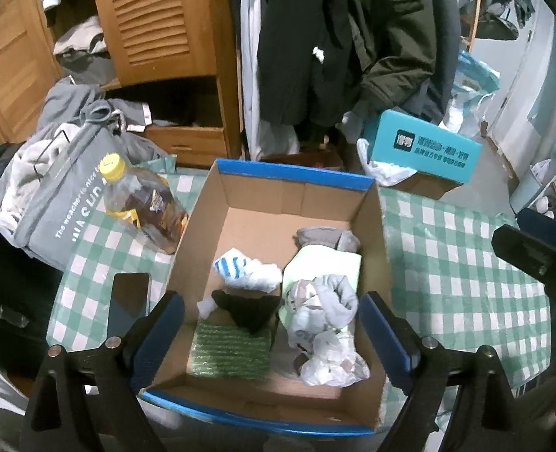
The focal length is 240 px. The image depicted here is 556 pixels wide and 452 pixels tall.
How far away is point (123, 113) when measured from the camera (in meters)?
0.694

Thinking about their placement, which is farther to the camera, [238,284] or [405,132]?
[405,132]

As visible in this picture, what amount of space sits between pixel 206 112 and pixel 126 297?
3.111 ft

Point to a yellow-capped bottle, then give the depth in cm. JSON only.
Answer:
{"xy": [137, 206], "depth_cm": 24.4}

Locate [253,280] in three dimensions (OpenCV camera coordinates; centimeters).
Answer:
(-3.2, 7.0, 29.7)

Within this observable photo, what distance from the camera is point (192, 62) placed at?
0.525 metres

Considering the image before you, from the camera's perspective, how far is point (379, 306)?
0.093 metres

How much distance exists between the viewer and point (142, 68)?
534 millimetres

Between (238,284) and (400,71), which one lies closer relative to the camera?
(238,284)

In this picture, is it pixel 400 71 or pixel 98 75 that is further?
pixel 98 75

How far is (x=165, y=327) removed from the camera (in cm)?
8.5

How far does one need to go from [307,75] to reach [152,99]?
2.288 feet

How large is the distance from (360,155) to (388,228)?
25.6 cm

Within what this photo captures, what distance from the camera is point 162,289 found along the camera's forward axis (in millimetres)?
332

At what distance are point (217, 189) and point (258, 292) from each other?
15.9cm

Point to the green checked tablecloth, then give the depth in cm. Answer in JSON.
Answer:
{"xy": [457, 275], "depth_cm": 34.6}

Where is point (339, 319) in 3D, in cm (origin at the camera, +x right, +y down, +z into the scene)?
(6.9, 10.4, 24.3)

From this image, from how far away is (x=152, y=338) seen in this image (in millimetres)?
73

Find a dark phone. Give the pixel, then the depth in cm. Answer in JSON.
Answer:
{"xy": [130, 295], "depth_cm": 31.4}

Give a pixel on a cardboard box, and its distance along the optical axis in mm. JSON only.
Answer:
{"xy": [292, 175], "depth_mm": 316}

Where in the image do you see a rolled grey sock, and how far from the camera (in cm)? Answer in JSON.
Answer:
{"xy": [336, 299], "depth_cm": 24.9}

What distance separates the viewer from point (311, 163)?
814 mm

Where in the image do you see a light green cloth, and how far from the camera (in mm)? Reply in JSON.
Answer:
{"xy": [326, 264], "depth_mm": 290}
